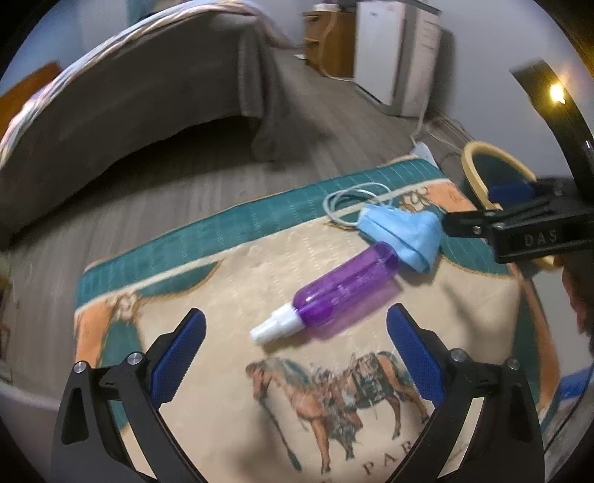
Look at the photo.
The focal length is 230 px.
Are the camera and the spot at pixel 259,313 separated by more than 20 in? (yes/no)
no
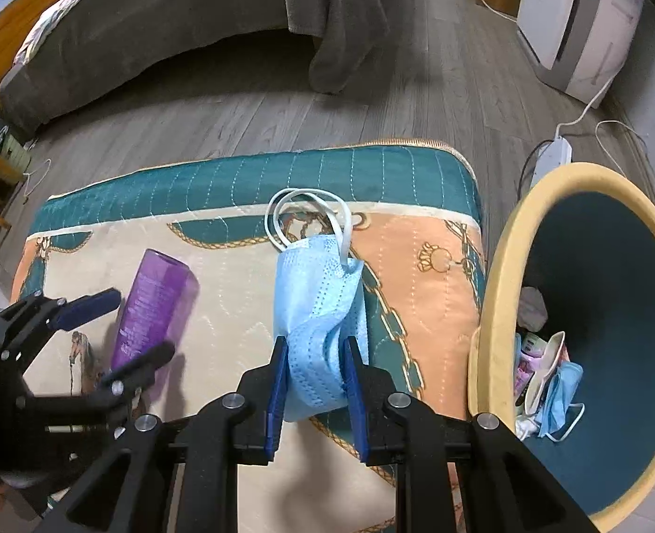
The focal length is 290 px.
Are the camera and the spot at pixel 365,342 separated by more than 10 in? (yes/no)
no
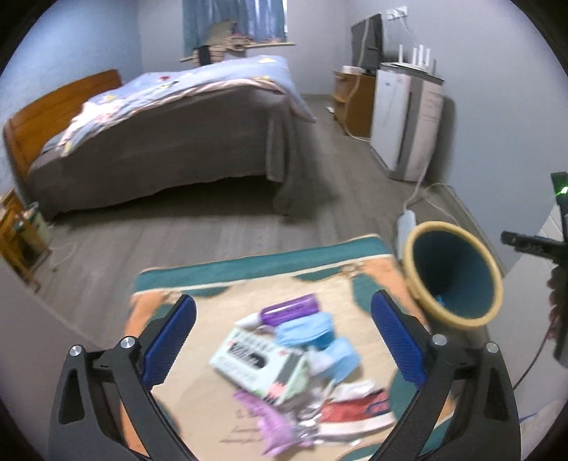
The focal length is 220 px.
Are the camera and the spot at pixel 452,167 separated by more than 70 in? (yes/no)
no
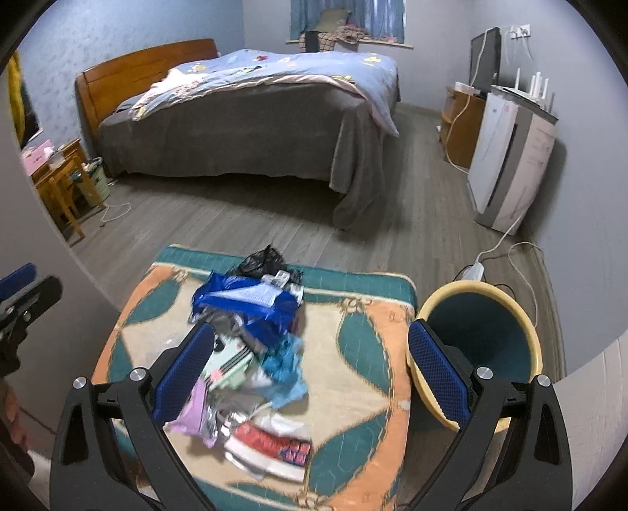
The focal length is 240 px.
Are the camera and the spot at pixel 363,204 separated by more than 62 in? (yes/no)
no
